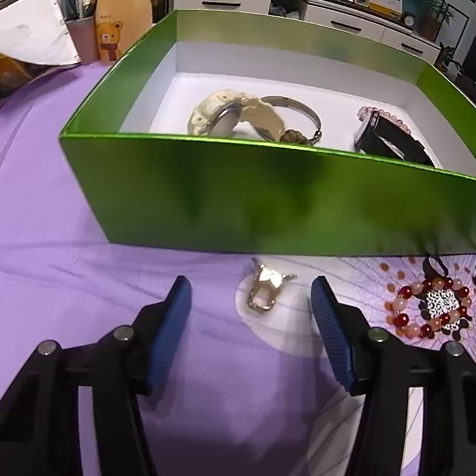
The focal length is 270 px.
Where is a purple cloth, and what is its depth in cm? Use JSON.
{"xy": [223, 436], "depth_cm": 8.7}
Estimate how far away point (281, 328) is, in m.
0.121
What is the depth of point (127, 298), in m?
0.118
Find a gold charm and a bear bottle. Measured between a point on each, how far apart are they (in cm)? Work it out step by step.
Gold charm: at (271, 281), depth ≈ 12.7 cm
Bear bottle: at (122, 16), depth ≈ 22.0 cm
Gap across the image ≈ 29.0 cm
Depth gap = 22.0 - 12.7 = 9.3 cm
Straight-line distance = √(gap across the image² + depth gap²) = √(29.0² + 9.3²) = 30.5 cm
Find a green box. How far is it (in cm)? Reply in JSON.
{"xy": [174, 191], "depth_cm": 10.1}
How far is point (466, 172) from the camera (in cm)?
18.7
